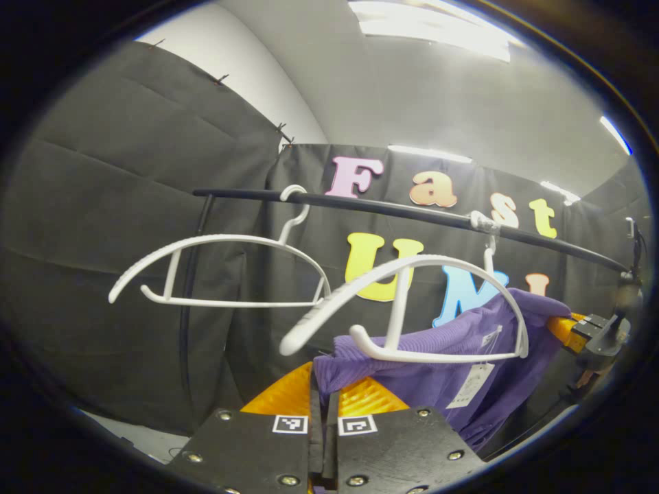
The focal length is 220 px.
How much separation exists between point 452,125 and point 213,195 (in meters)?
2.532

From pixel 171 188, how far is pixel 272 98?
1357 mm

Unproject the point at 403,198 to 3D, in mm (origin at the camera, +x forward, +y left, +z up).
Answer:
(1048, -381, 280)

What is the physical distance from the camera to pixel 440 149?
2298mm

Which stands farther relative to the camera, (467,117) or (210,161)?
(467,117)

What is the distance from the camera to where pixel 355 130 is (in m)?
2.474

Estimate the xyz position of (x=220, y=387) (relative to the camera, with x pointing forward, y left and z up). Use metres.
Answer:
(0.791, 0.545, -0.818)

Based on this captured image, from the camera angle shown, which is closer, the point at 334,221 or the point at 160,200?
the point at 160,200

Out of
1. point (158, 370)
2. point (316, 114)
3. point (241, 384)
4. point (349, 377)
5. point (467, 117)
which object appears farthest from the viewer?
point (316, 114)

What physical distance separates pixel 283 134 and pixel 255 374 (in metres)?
1.712

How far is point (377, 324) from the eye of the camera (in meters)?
0.815

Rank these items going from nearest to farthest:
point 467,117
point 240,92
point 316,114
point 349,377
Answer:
point 349,377 < point 240,92 < point 467,117 < point 316,114

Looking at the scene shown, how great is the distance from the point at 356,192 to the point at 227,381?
1.316 m

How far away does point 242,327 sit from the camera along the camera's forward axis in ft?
3.036

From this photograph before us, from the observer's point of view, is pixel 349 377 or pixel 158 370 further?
pixel 158 370

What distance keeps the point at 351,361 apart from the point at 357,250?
900 millimetres

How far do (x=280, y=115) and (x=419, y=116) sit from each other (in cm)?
148.8

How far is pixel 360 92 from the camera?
5.787 feet

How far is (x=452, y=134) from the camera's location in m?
1.914

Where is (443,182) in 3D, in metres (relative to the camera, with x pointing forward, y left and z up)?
(0.994, -0.603, 0.388)

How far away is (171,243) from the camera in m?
0.717

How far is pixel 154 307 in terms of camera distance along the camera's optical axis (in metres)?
0.635

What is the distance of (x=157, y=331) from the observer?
24.96 inches
